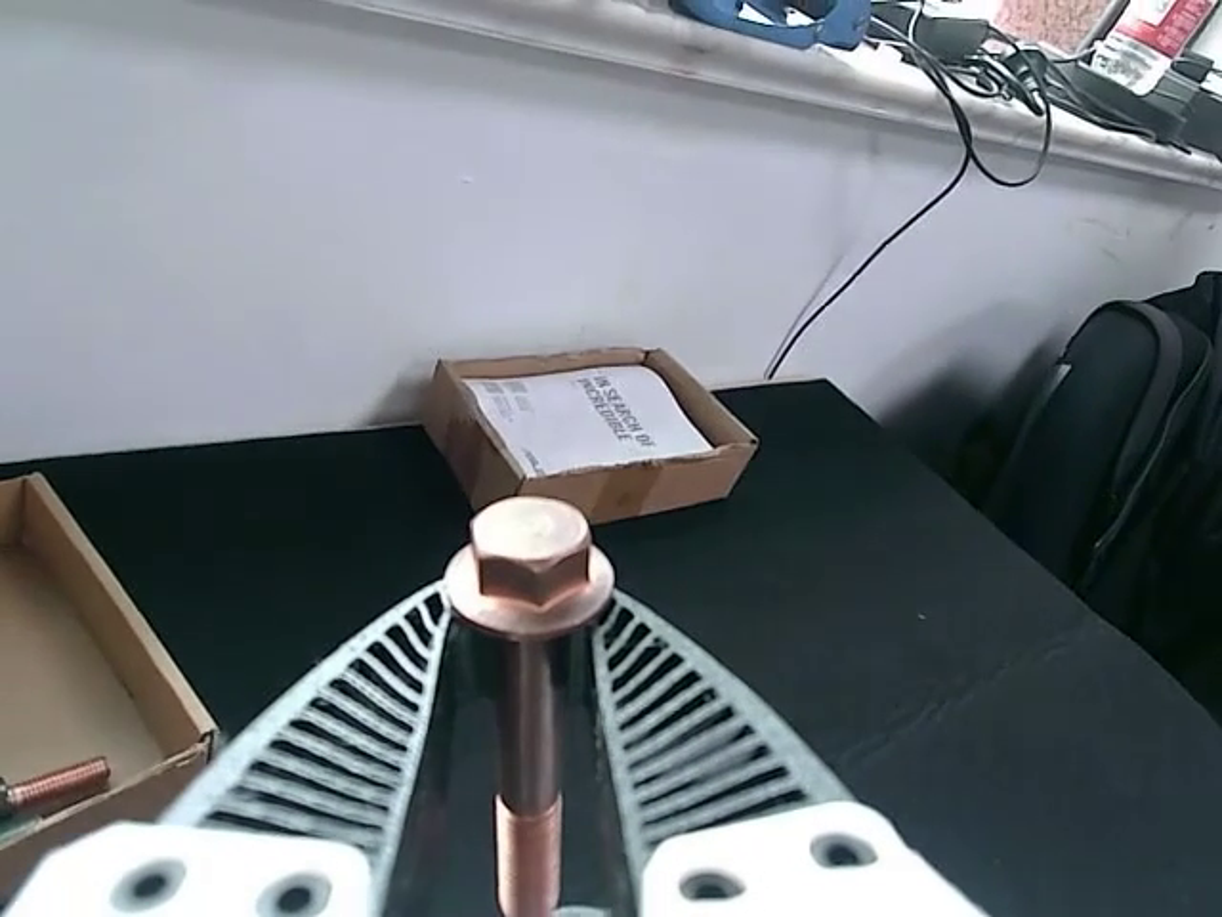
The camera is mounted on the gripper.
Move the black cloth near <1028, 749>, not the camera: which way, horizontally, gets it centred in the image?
Left.
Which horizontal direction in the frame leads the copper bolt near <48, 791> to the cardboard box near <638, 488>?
Right.
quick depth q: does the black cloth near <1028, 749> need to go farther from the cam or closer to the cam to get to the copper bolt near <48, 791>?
Closer.
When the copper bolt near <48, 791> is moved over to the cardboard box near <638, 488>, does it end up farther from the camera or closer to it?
Farther.
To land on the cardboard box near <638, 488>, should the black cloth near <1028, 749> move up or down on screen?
Up.
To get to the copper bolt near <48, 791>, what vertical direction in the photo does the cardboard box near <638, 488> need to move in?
Down.
